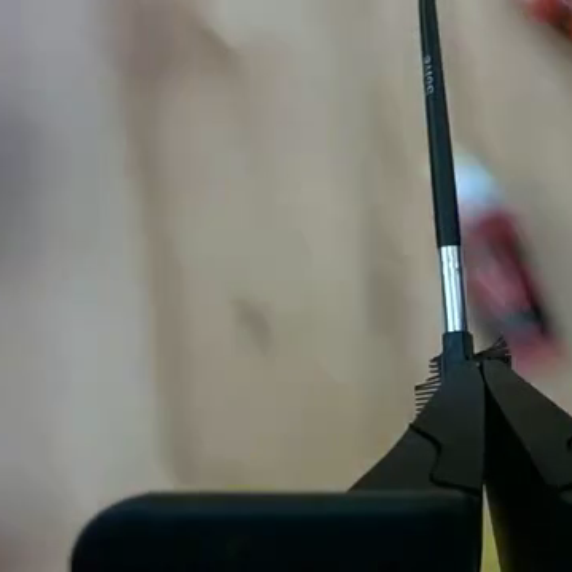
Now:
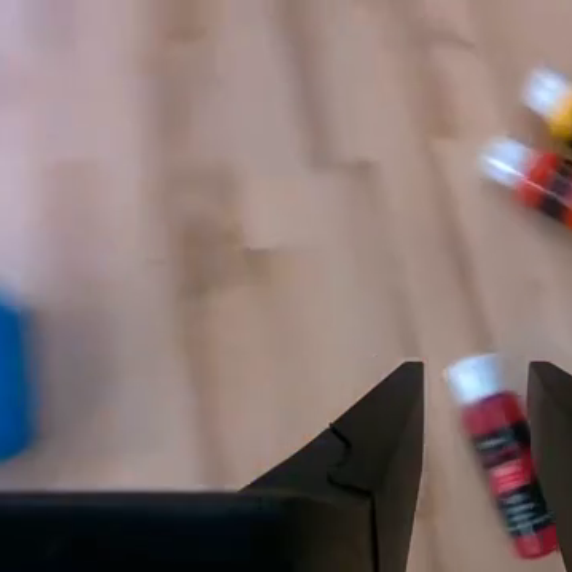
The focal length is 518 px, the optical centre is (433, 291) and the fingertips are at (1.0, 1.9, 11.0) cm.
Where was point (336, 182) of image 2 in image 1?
out of view
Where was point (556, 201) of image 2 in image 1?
[568, 8]
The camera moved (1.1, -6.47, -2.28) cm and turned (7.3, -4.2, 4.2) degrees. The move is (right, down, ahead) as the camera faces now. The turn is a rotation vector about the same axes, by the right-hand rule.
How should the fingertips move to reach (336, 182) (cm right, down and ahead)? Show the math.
In image 1: out of view, so can't triangulate
Depth ≈ 32.9 cm
Right of the camera = (x − centre x) × depth / focal length = (336 − 433) × 32.9 / 518 = -6.2 cm
Down from the camera = (y − centre y) × depth / focal length = (182 − 291) × 32.9 / 518 = -6.9 cm
From the fingertips = (right, down, depth) − fingertips = (-6.2, -6.9, 32.9) − (1.0, 1.9, 11.0) = (-7.2, -8.8, 21.9) cm
Is that point where the fingertips would close? no
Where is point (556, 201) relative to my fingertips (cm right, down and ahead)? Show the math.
In image 1: (568, 8)
Lens distortion: small
Corrected for the turn = (568, 8) rotated by (-7.3, 4.2, -4.2) degrees = (582, 74)
Disparity in y = 74 − 201 = -127 px
Pixels from centre = 74 − 291 = -217 px
Depth = (focal length × move down − pixels from centre × move ahead) / disparity = (518 × (-6.47) − (-217) × (-2.28)) / (-127) = (-3351.46 − 494.76) / (-127) = -3846.22 / (-127) = 30.3 cm
Right of the camera = (x − centre x) × depth / focal length = (556 − 433) × 30.3 / 518 = 7.2 cm
Down from the camera = (y − centre y) × depth / focal length = (201 − 291) × 30.3 / 518 = -5.3 cm
From the fingertips = (right, down, depth) − fingertips = (7.2, -5.3, 30.3) − (1.0, 1.9, 11.0) = (6.2, -7.2, 19.3) cm
Is that point where the fingertips would close? no
